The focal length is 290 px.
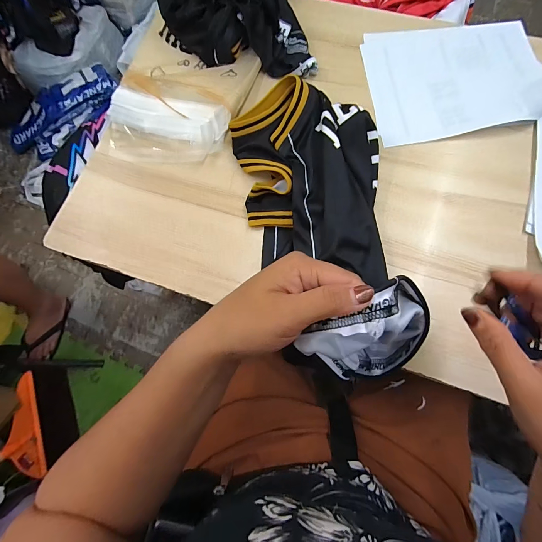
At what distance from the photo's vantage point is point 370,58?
0.468 metres

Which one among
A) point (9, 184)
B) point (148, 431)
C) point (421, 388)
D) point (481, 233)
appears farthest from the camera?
point (9, 184)

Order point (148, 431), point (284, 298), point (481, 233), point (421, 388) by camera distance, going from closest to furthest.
point (284, 298) → point (148, 431) → point (481, 233) → point (421, 388)

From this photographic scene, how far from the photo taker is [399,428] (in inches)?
16.54

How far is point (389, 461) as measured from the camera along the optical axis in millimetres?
380

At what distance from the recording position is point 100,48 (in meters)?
1.368

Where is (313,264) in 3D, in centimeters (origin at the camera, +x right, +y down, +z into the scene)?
(3.0, -0.5, 20.0)

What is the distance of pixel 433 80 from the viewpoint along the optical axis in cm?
44.9

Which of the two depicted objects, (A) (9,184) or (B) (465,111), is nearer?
(B) (465,111)

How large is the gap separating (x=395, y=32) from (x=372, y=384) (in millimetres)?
608

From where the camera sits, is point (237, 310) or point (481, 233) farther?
point (481, 233)

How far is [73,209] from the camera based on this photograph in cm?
48.2

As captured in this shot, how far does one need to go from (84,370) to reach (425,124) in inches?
47.95

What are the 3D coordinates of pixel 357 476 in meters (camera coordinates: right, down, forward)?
(0.095, 0.218, 0.330)

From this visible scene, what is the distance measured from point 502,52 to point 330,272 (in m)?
0.574

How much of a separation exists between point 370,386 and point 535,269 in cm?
28.6

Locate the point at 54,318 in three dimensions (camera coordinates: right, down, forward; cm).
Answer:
(-71.1, 15.0, 106.9)

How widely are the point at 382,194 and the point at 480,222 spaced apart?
145 millimetres

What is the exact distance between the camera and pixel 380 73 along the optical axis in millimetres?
461

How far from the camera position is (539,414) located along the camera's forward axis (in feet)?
0.547

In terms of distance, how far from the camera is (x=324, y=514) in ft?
0.737

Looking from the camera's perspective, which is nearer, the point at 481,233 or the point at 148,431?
the point at 148,431

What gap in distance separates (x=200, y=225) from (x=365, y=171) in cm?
25.5
